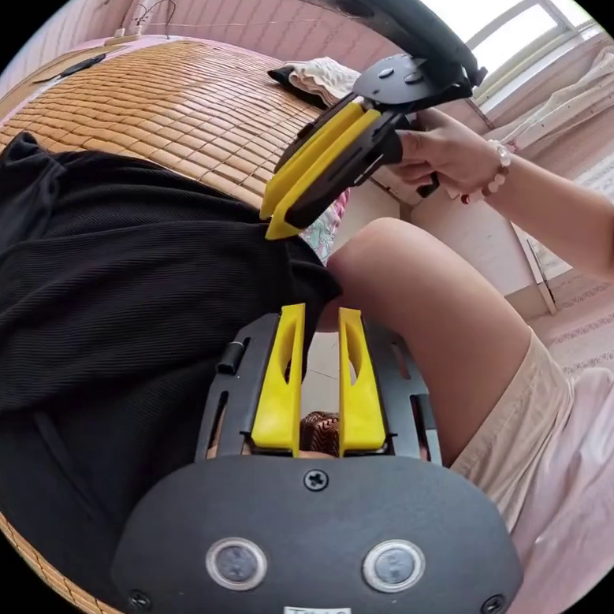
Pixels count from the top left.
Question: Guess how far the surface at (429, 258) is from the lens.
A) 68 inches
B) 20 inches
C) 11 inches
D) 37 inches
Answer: C

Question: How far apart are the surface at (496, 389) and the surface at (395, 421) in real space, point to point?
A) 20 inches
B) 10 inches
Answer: B

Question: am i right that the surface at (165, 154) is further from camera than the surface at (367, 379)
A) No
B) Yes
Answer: B

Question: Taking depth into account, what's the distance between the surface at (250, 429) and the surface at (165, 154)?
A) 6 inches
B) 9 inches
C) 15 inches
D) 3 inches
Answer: C

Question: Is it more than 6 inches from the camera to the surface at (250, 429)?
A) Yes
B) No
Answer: B

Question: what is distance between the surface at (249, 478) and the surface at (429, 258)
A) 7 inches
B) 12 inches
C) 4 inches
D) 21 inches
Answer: B

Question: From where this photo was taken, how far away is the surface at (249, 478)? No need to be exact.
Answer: 2 inches.

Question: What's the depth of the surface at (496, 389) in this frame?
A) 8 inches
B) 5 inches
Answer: A

